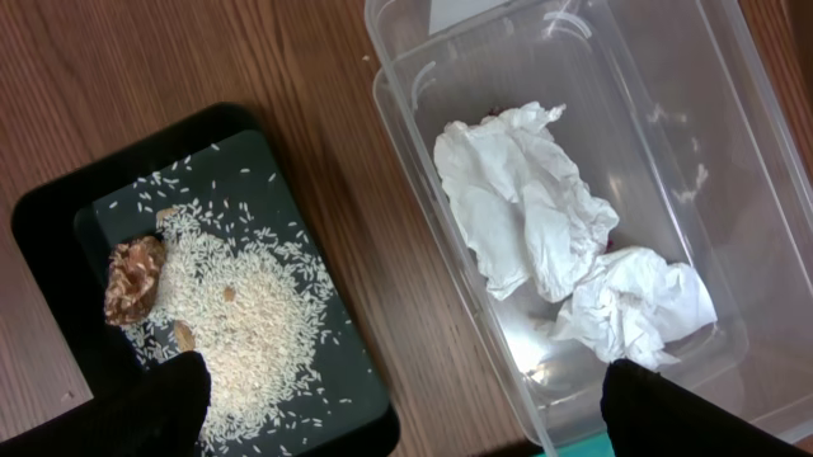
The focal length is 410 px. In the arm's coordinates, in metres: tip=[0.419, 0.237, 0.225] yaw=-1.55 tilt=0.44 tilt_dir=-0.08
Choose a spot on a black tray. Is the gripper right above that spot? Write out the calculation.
Black tray: pixel (69, 227)
Spot straight below the gripper: (393, 266)
Error right in the picture ≈ -0.246 m
Error up in the picture ≈ 0.028 m
Picture right, in the arm's axes = (cos(yaw), sin(yaw)) = (cos(-1.55), sin(-1.55)) = (0.021, -1.000)
Picture up, in the arm's axes = (-sin(yaw), cos(yaw)) = (1.000, 0.021)
Move = error right × picture right + error up × picture up = -0.246 × (0.021, -1.000) + 0.028 × (1.000, 0.021) = (0.023, 0.247) m
Goal = tip + move = (0.419, 0.237) + (0.023, 0.247) = (0.442, 0.484) m
Length of the move = √(0.023² + 0.247²) = 0.248 m
Lined up (within 0.02 m)? 0.248 ≥ 0.02, so no
